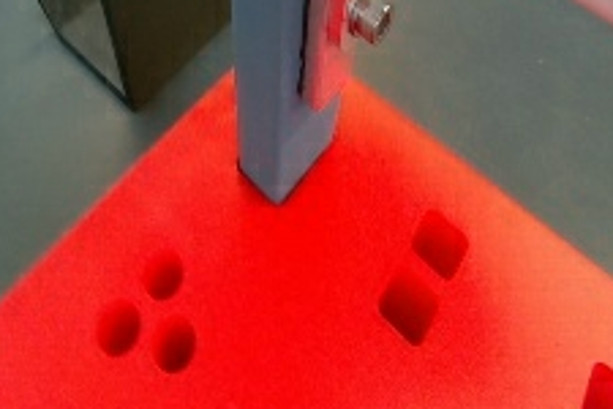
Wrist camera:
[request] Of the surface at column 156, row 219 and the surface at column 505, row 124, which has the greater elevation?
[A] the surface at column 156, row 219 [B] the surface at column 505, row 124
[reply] A
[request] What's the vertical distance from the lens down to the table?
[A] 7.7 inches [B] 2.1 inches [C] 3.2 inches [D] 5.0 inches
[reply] A
